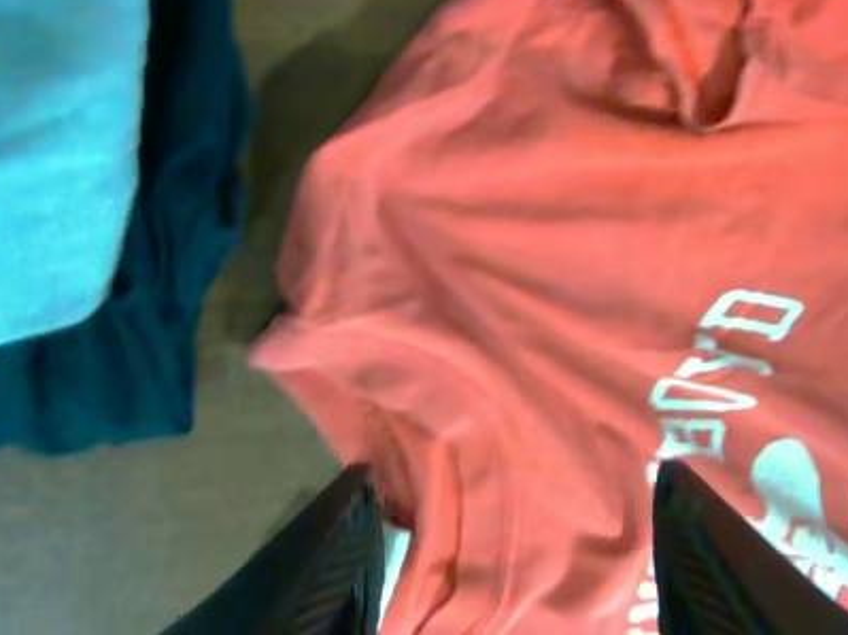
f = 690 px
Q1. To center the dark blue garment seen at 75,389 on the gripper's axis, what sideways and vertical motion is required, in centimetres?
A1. 12.4 centimetres left, 4.6 centimetres down

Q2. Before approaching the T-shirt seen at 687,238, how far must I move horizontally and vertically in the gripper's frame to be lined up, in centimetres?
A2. 6.4 centimetres right, 3.9 centimetres down

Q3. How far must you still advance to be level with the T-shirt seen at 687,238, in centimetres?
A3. 17.0 centimetres

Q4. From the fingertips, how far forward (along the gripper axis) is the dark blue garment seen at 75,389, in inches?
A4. 3.3 inches

